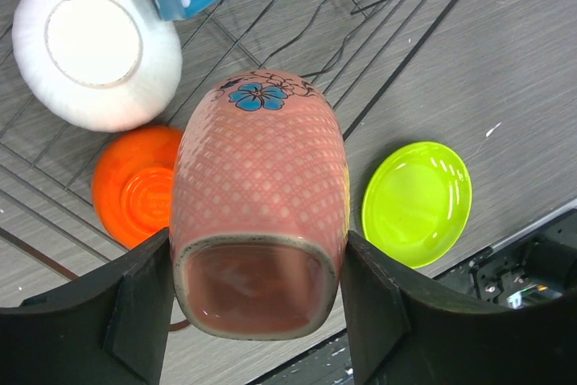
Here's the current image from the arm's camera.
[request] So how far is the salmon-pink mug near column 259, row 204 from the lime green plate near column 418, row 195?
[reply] Approximately 36.3 cm.
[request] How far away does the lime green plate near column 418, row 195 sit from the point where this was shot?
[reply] Approximately 41.3 cm.
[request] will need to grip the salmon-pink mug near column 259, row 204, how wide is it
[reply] Approximately 6.0 cm.
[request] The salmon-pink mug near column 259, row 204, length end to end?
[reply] Approximately 11.0 cm.
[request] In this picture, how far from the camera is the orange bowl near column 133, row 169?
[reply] Approximately 25.3 cm.
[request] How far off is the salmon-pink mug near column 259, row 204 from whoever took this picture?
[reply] Approximately 10.1 cm.
